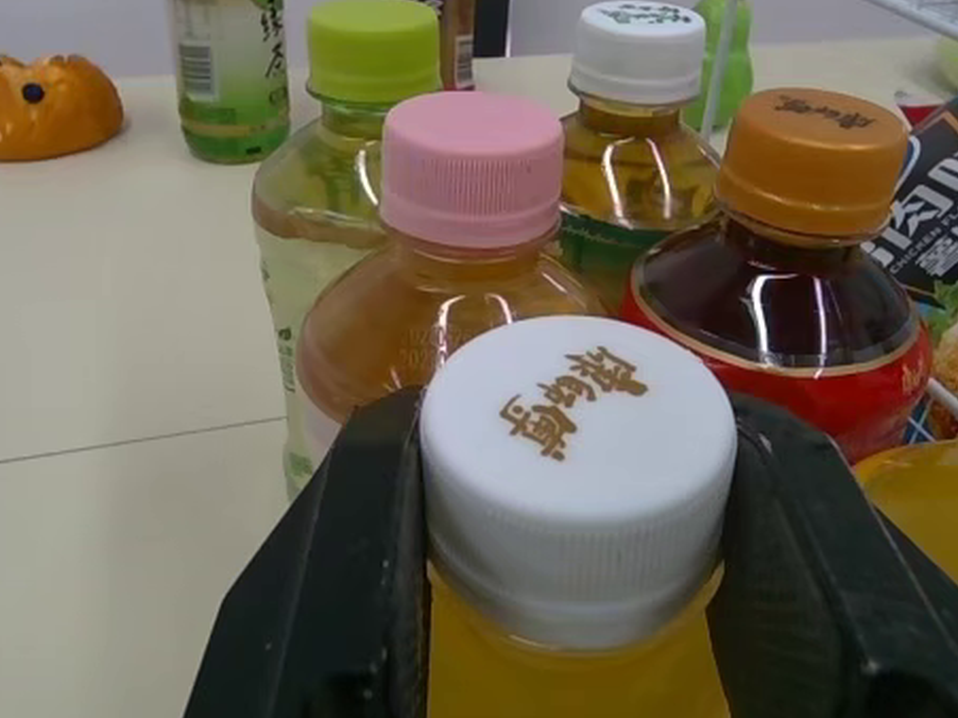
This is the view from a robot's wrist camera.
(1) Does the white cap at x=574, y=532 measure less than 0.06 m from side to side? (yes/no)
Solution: Yes
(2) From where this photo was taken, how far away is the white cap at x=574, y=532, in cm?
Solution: 7.2
